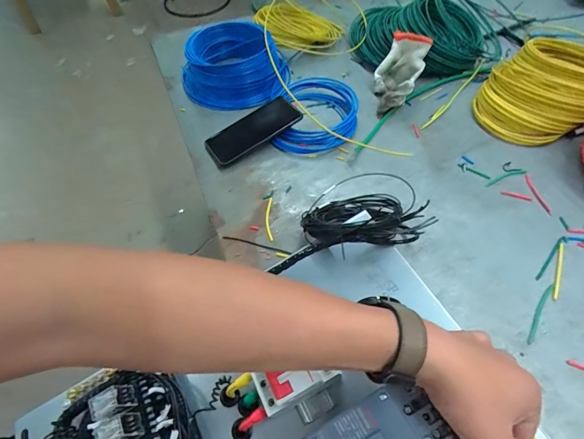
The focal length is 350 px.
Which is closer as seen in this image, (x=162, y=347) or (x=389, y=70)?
(x=162, y=347)

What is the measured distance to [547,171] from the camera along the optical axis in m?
0.558

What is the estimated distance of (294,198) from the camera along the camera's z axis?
0.534 metres

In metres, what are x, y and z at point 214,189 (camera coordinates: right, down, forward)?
(-0.122, -0.047, 0.547)

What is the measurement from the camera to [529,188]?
1.755 ft

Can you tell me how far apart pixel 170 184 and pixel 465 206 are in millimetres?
1138

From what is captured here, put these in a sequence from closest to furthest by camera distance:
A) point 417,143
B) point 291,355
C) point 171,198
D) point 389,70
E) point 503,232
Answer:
point 291,355 → point 503,232 → point 417,143 → point 389,70 → point 171,198

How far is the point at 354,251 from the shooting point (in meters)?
0.431

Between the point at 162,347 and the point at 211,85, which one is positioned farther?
the point at 211,85

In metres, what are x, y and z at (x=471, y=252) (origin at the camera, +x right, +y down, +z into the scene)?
(0.248, 0.046, 0.476)

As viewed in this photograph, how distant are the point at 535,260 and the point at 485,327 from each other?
129 millimetres

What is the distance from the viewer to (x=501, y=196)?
0.532 m

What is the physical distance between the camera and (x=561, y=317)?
0.426 m

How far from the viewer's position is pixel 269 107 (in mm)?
613

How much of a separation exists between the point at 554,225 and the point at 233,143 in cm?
50.5

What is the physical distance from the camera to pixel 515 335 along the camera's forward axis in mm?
416

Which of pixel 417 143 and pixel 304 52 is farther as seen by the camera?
pixel 304 52

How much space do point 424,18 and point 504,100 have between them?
0.248m

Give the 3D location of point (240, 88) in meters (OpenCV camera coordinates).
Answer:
(-0.096, -0.245, 0.646)

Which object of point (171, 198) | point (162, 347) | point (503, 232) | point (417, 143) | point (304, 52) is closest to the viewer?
point (162, 347)

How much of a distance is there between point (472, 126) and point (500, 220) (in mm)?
207

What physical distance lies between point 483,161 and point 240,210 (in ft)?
1.331

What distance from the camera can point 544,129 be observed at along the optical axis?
1.955 ft
